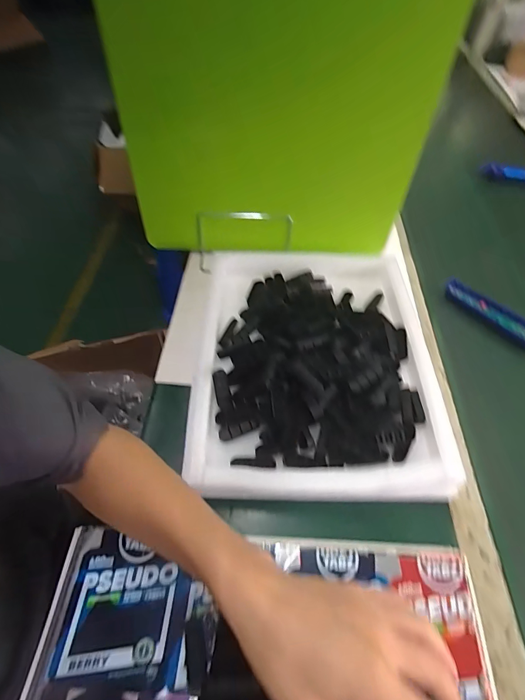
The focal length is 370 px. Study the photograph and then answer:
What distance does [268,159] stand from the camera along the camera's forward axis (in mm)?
431

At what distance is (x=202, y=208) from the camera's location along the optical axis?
0.56 meters

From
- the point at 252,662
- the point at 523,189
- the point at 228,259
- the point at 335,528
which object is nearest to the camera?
the point at 252,662

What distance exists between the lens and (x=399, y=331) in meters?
0.49

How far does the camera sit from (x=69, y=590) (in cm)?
33.3

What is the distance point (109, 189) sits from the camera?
1.98 meters

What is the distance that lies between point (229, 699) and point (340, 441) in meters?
0.23

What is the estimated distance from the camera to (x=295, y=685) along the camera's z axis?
0.746 ft

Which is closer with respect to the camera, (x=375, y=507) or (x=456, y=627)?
(x=456, y=627)

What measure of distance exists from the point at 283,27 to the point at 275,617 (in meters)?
0.36

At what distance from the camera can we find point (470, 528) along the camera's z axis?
1.277 feet

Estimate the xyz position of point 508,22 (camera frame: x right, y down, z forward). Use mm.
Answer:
(878, -1171, 1318)

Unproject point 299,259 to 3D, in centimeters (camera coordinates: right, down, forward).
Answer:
(5.8, -13.9, 57.1)

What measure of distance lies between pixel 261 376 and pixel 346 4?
32.0cm

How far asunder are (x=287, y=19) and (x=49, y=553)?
0.55 meters

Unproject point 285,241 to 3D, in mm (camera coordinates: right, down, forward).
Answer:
(37, -180, 612)

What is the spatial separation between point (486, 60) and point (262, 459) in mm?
1777

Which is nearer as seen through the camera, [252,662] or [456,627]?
[252,662]

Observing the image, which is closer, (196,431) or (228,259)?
(196,431)

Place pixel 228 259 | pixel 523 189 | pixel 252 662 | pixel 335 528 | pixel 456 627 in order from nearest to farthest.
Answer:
pixel 252 662 < pixel 456 627 < pixel 335 528 < pixel 228 259 < pixel 523 189

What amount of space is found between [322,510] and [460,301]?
1.363 feet

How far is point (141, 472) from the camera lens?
0.33m

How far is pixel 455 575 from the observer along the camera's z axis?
1.131ft
